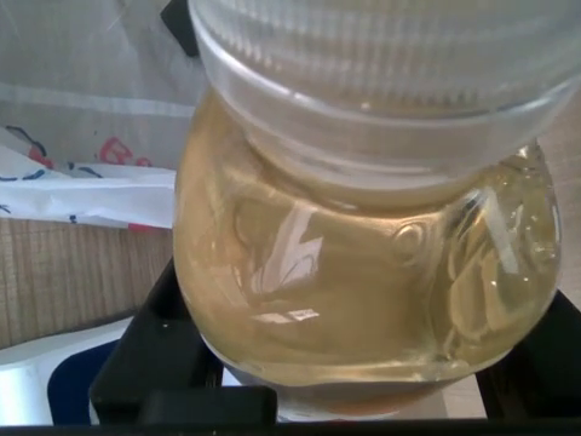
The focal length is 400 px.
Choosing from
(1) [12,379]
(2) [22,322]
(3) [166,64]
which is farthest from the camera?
(3) [166,64]

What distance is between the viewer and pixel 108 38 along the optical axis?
0.816ft

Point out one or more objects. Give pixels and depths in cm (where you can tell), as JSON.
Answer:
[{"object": "shopping bag", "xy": [36, 158]}, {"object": "scanner", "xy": [30, 376], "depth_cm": 14.4}, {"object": "bottle", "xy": [363, 242]}]

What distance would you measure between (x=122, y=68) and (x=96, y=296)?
0.144 metres

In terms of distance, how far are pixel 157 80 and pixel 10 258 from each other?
14.6 cm

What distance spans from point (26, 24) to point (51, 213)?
109 millimetres

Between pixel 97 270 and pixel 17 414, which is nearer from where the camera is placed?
pixel 17 414

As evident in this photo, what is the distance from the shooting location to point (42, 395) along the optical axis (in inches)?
5.68

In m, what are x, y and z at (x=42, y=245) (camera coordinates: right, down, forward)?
(-0.123, 0.014, 0.199)

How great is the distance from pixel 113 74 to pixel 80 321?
5.93 inches

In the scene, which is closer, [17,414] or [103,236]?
[17,414]

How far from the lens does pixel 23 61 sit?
21.3 cm

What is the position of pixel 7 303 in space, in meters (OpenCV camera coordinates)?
(-0.131, 0.040, 0.185)

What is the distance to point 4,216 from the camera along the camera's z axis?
0.187 m

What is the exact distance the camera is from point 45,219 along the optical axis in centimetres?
20.0

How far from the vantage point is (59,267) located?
20.2 centimetres

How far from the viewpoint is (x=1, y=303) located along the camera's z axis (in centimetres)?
18.3

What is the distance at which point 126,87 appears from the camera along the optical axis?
0.255 m
